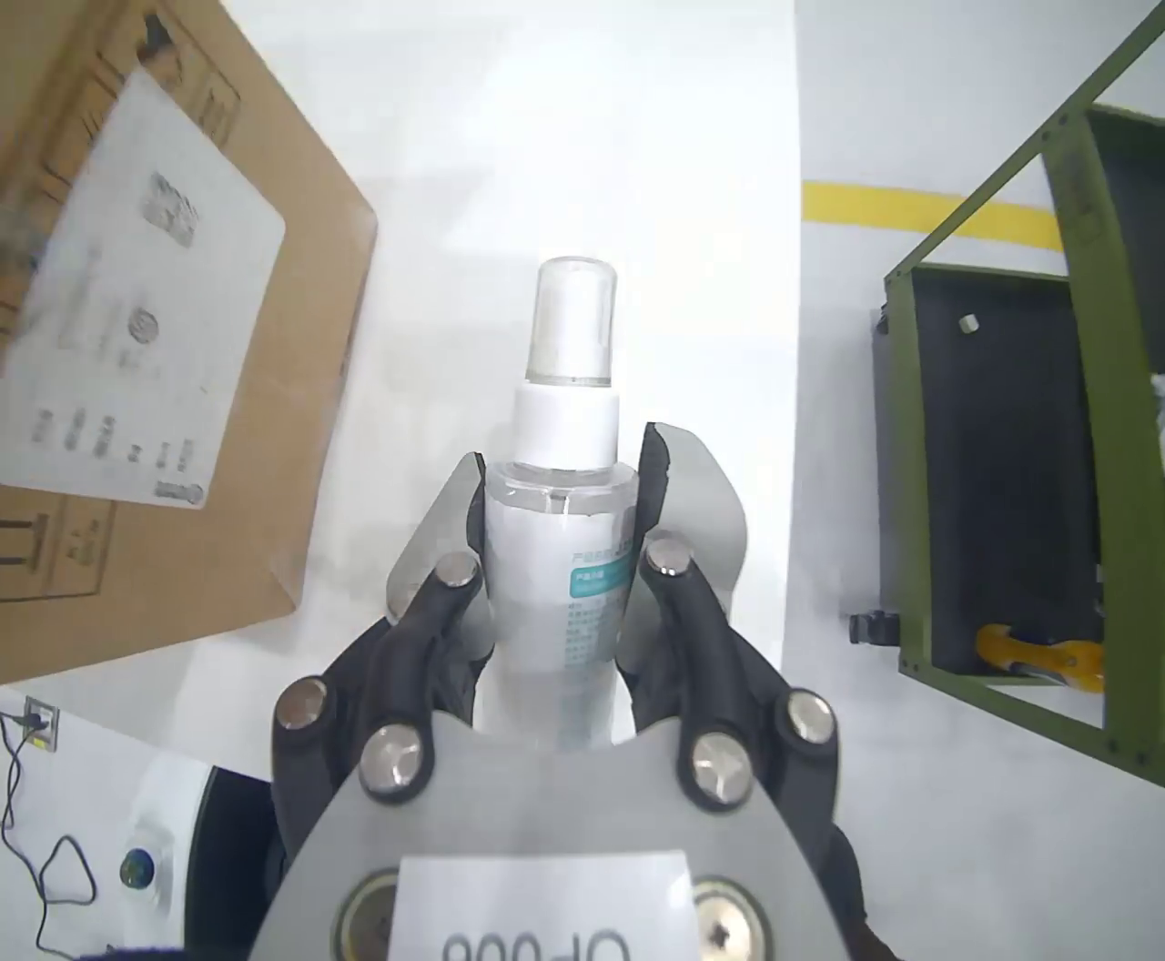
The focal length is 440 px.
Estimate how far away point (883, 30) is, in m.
0.918
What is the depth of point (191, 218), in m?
0.148
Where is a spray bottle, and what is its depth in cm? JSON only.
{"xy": [560, 509], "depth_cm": 9.7}
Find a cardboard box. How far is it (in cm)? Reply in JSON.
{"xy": [111, 575], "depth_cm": 13.5}
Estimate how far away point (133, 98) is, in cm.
11.8
